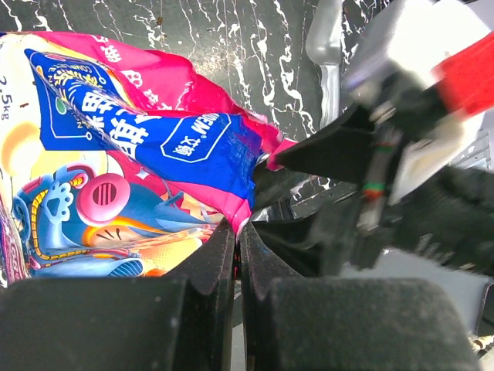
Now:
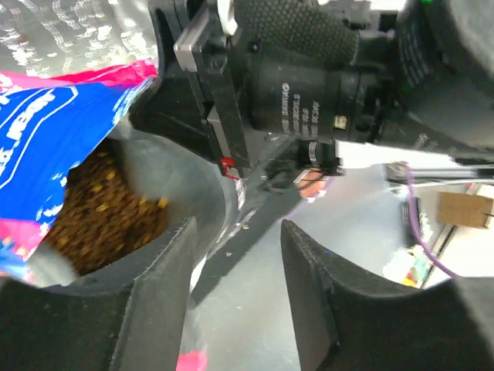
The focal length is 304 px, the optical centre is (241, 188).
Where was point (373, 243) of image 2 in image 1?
hidden
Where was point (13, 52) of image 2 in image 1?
[147, 33]
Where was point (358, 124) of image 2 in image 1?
moved
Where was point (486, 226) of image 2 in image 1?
out of view
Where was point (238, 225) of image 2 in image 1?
hidden
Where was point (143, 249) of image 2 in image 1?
on the gripper
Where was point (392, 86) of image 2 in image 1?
moved
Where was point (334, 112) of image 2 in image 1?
moved
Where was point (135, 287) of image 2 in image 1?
on the gripper
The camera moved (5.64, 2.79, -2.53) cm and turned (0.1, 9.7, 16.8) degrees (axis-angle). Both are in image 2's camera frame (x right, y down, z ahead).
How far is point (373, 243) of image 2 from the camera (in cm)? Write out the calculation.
In image 1: hidden, so can't triangulate
Depth: about 81.8 cm
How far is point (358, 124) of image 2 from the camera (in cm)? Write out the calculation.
In image 1: it moved, so can't triangulate
Depth: about 12.6 cm
